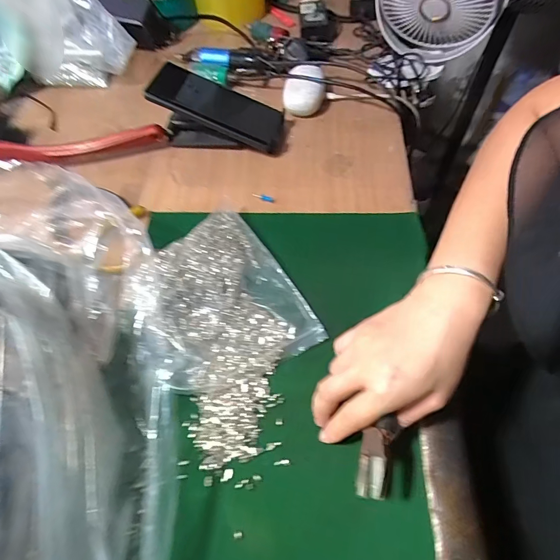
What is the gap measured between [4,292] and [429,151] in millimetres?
1331

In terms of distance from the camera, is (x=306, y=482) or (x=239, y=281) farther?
(x=239, y=281)

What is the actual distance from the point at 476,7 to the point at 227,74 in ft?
1.115

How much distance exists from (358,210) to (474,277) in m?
0.190

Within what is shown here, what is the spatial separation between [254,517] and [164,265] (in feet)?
0.752

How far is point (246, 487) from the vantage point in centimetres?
28.5

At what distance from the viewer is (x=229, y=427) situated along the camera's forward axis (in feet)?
1.000

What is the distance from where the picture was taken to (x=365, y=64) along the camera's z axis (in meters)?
0.545

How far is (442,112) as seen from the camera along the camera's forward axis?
1.327 m

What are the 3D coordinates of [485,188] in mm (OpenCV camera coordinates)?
(159, -71, 285)

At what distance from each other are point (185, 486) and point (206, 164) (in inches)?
14.35

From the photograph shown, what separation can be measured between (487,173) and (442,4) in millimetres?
315

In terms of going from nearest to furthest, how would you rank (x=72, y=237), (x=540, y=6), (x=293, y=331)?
1. (x=293, y=331)
2. (x=72, y=237)
3. (x=540, y=6)

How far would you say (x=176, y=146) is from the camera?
1.638 feet

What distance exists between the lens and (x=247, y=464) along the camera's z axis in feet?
0.960

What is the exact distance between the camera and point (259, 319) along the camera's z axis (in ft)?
1.148

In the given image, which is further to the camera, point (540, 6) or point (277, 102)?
point (540, 6)

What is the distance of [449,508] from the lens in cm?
26.3

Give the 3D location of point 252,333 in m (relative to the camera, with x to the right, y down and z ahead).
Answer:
(-0.026, 0.050, 0.341)

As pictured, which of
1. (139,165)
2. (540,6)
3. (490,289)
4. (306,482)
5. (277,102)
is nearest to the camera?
(490,289)

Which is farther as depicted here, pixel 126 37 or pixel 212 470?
pixel 126 37

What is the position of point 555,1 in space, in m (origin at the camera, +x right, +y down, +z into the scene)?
(0.572, -0.578, 0.766)

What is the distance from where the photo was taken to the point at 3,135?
50.3 centimetres
